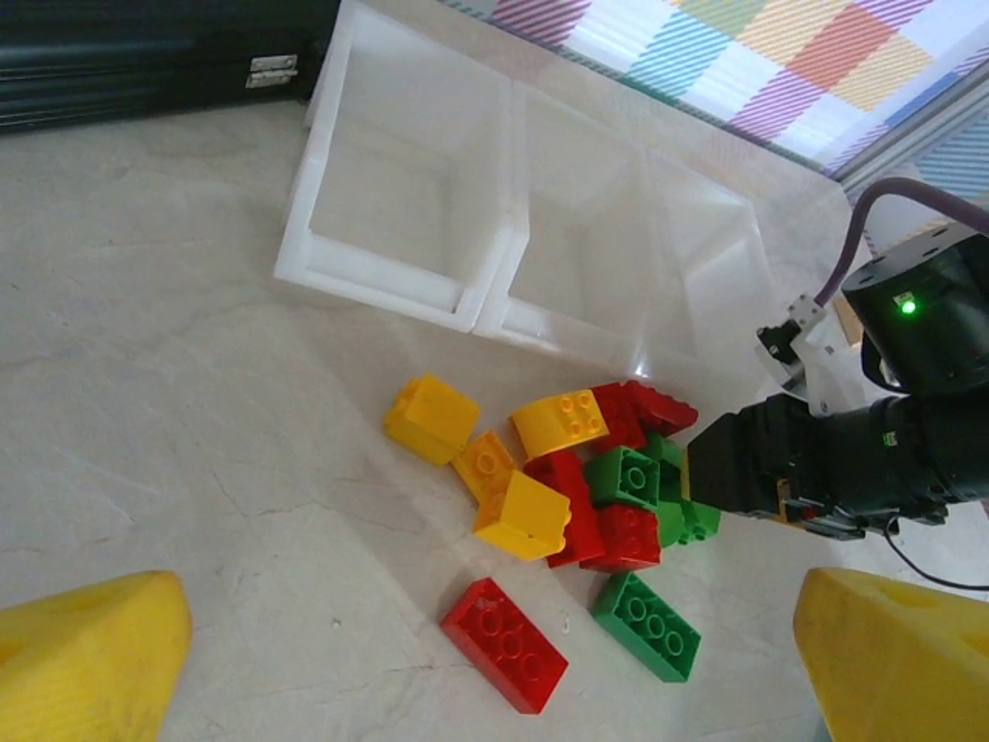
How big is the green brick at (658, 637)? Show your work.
Actual size ≈ 7.0 cm
Opposite edges: (604, 588), (691, 667)
Size in the image = √((691 − 604)² + (667 − 588)²) = 118 px
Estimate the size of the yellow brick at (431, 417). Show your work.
Actual size ≈ 4.5 cm
Opposite edges: (397, 397), (467, 440)
Size in the image = √((467 − 397)² + (440 − 397)²) = 82 px
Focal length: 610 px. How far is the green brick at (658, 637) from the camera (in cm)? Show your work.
Depth = focal length × actual size ÷ size in the image = 610 × 7.0 ÷ 118 = 36.2 cm
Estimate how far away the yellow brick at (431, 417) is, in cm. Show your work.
Depth = focal length × actual size ÷ size in the image = 610 × 4.5 ÷ 82 = 33.5 cm
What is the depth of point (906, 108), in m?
0.798
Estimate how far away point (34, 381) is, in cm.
27.3
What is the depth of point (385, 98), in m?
0.420
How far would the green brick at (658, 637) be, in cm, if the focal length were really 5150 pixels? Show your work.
Depth = focal length × actual size ÷ size in the image = 5150 × 7.0 ÷ 118 = 305.5 cm
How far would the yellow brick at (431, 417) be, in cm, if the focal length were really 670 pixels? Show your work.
Depth = focal length × actual size ÷ size in the image = 670 × 4.5 ÷ 82 = 36.8 cm
